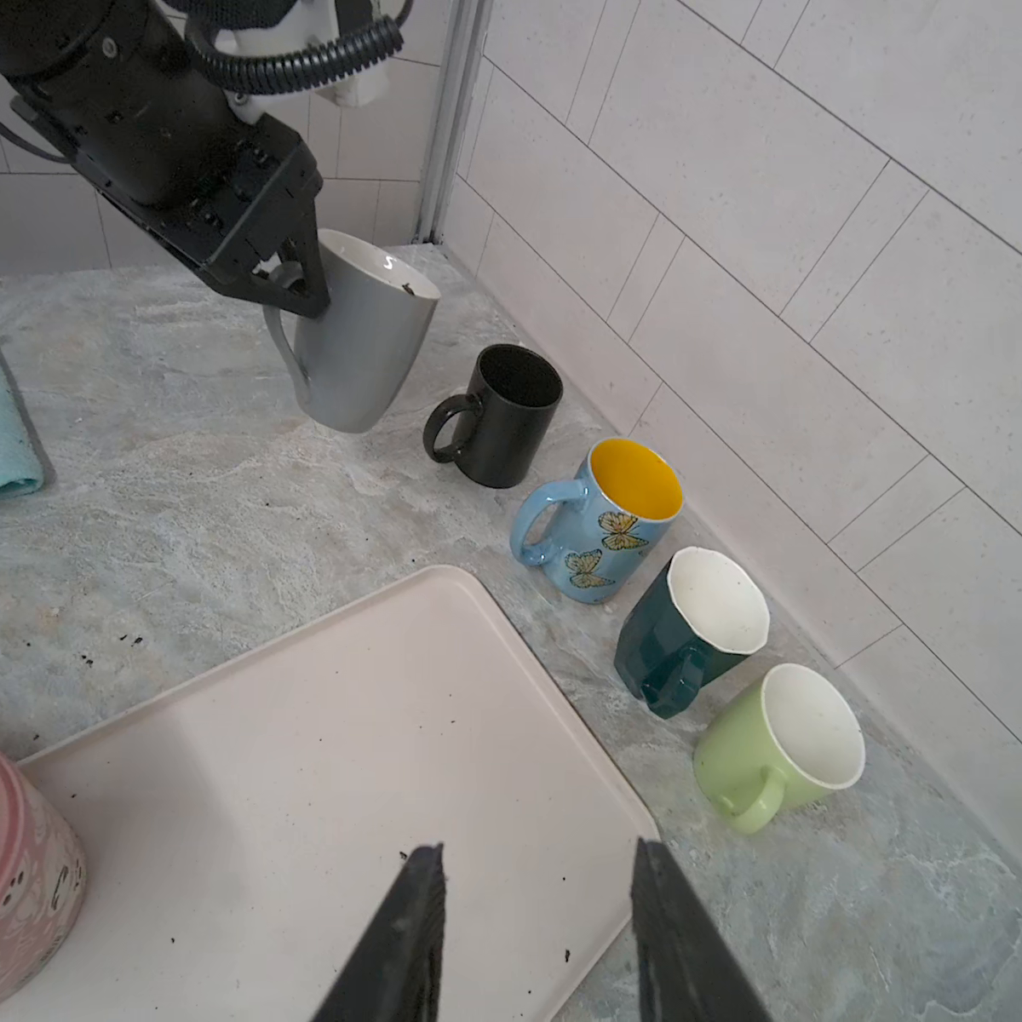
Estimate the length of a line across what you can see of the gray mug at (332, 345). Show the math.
Real size ≈ 10.9 cm
Edge pixels: (297, 399), (393, 256)
Size in pixels = √((393 − 297)² + (399 − 256)²) = 172 px
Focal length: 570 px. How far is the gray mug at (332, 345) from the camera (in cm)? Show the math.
Depth = focal length × real size ÷ size in pixels = 570 × 10.9 ÷ 172 = 36.1 cm
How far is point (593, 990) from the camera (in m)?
0.347
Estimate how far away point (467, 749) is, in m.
0.398
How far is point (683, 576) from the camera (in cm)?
44.0
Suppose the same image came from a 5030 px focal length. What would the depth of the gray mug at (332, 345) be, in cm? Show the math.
Depth = focal length × real size ÷ size in pixels = 5030 × 10.9 ÷ 172 = 318.8 cm
